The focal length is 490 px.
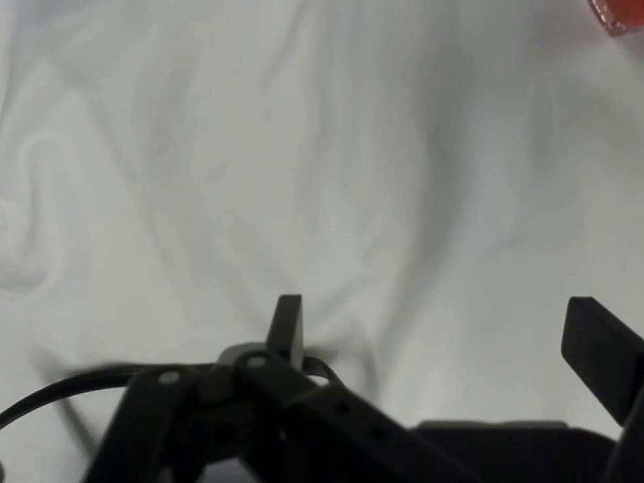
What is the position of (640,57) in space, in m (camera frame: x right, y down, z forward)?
(0.146, -0.084, 0.219)

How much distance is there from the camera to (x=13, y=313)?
0.309 metres

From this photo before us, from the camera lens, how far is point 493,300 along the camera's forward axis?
26.7 centimetres

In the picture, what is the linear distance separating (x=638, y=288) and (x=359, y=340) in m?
0.152

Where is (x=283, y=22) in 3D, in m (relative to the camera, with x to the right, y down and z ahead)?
(-0.018, -0.104, 0.236)

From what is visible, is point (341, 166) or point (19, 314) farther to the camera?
point (19, 314)

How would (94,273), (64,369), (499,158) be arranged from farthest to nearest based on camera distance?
(64,369), (94,273), (499,158)

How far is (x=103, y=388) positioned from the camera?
1.037 feet

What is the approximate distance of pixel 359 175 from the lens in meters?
0.255

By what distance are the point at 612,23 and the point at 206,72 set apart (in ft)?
0.621

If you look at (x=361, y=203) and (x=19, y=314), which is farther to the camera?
(x=19, y=314)

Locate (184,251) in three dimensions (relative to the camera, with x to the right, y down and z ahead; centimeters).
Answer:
(-7.7, 0.6, 28.2)

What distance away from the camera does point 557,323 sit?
0.872 feet

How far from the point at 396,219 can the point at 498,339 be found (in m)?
0.092

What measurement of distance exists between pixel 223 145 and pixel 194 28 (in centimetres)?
5.7

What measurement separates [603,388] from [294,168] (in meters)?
0.174

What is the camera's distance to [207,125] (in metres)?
0.257

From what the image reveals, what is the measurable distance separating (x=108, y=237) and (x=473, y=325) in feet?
0.696

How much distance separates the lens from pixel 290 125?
251 mm

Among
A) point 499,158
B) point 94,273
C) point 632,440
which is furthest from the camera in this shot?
point 94,273

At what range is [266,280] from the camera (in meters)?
0.281

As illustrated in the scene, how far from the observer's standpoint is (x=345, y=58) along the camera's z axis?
0.237 meters

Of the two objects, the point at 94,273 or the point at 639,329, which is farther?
the point at 94,273
